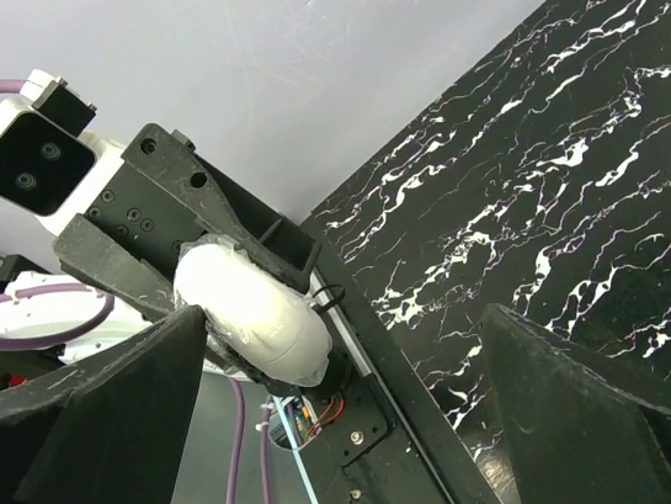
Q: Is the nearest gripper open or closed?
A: It's open.
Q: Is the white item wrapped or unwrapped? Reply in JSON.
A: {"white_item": "wrapped"}
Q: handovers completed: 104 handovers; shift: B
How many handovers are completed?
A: 104 handovers have been completed.
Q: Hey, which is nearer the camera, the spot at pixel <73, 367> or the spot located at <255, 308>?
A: The spot at pixel <73, 367>
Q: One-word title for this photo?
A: Robotics
